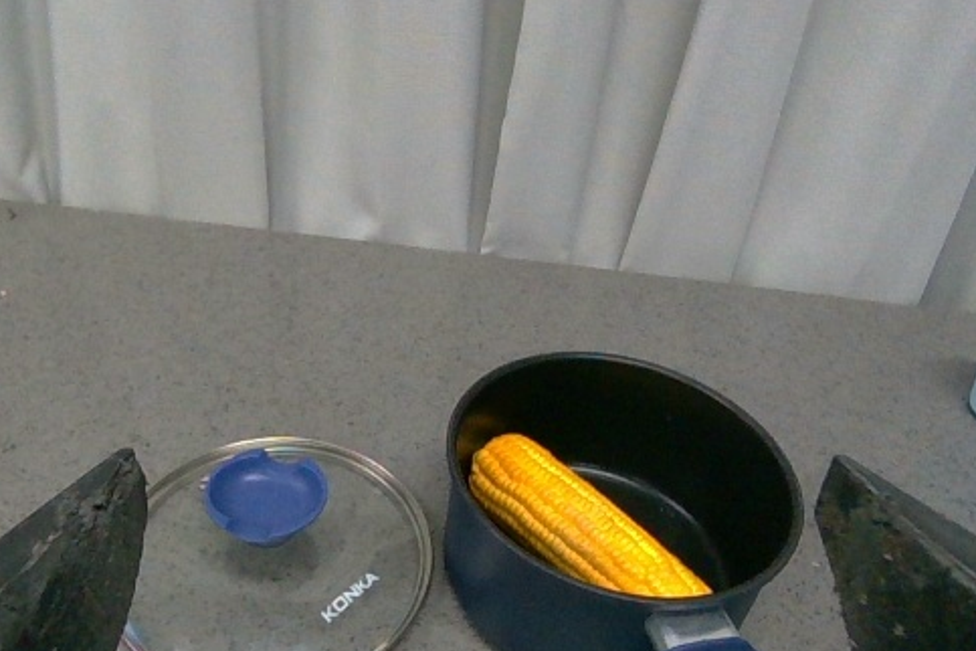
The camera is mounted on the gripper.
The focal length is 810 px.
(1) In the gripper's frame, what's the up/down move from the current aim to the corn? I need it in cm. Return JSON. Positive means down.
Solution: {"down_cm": 21.0}
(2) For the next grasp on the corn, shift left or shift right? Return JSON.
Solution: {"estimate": "right"}
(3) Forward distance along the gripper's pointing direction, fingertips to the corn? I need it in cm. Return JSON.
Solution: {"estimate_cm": 23.4}
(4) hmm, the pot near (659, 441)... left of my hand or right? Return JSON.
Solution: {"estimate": "right"}
